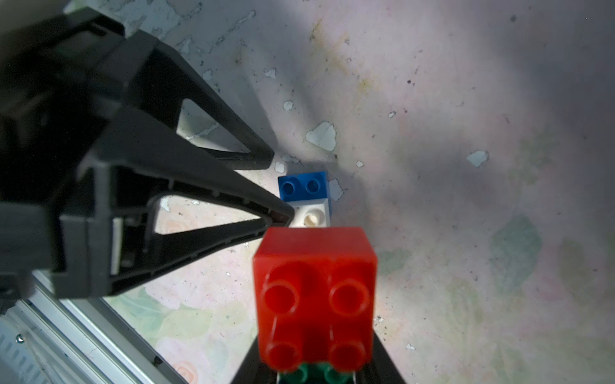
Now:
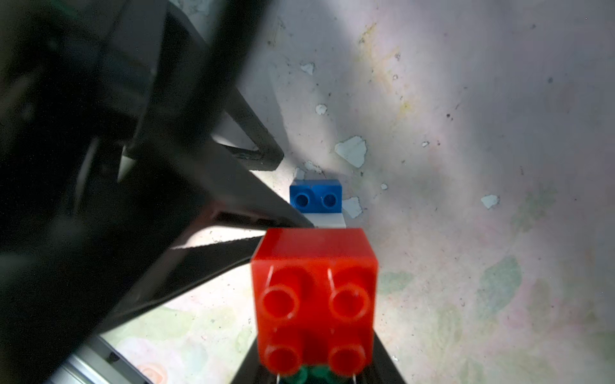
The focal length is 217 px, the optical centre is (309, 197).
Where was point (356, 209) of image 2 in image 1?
[337, 191]
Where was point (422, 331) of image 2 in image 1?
[435, 313]
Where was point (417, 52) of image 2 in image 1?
[365, 32]
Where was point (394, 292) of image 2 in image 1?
[393, 272]
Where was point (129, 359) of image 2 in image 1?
[166, 359]
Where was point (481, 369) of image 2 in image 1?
[520, 356]
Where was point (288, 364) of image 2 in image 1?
on the gripper
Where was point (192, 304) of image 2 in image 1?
[208, 302]
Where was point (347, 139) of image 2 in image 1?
[316, 126]
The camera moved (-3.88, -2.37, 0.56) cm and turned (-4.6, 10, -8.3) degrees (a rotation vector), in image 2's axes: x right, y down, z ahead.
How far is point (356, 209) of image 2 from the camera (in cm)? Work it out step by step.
In image 1: (337, 191)
Lens distortion: small
With the camera's turn undone = (337, 191) rotated by (4.6, -10, 8.3) degrees = (301, 175)
Shift in x = 301 - 356 = -55 px
Pixels from centre = 301 - 309 = -8 px
Depth = (focal length * move right - pixels from centre * move ahead) / shift = (217 * (-3.88) - (-8) * 0.56) / (-55) = (-841.96 - (-4.48)) / (-55) = -837.48 / (-55) = 15.2 cm
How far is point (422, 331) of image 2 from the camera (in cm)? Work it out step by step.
In image 1: (435, 313)
Lens distortion: small, but non-square pixels can throw off triangulation
Depth ~ 17.5 cm
